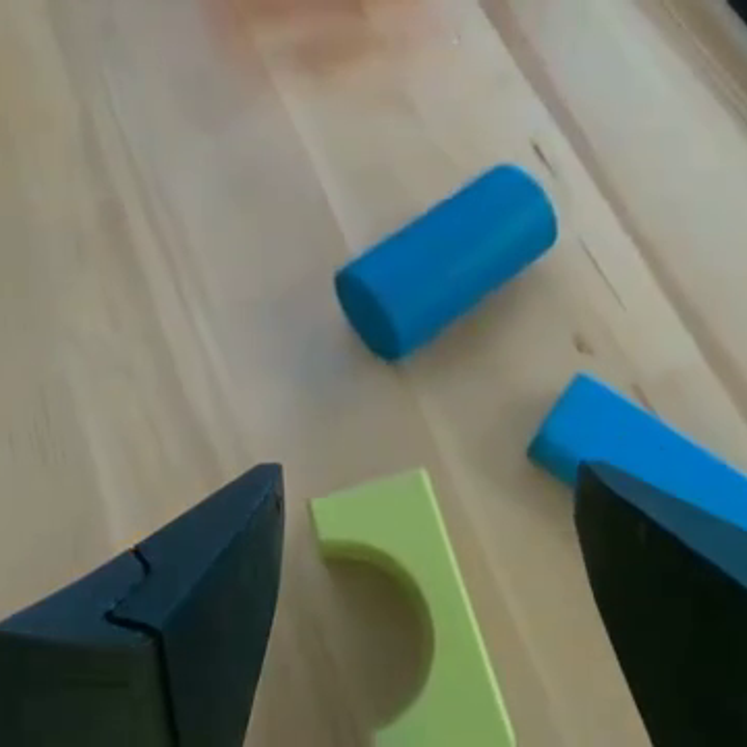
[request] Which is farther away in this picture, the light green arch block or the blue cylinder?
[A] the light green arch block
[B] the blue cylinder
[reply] B
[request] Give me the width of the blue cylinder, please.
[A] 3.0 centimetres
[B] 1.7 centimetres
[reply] A
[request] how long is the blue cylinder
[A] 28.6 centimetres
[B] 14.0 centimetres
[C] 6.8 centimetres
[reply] C
